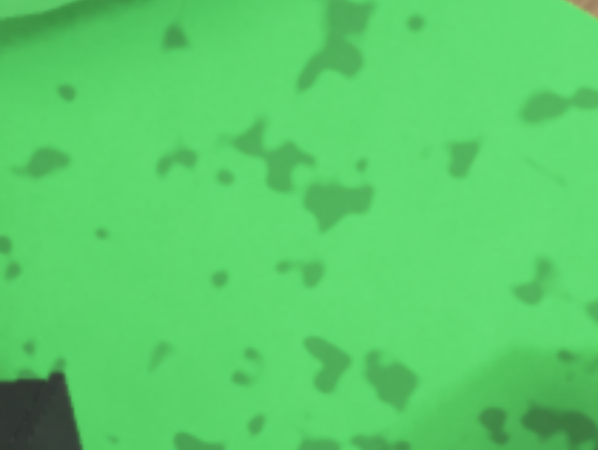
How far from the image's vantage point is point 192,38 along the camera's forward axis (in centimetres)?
12.1

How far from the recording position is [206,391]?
5.61 inches

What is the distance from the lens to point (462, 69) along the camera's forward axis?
0.384ft

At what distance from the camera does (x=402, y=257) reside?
129mm

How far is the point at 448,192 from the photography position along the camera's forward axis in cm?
12.4

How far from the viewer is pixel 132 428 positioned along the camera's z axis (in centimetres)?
14.7
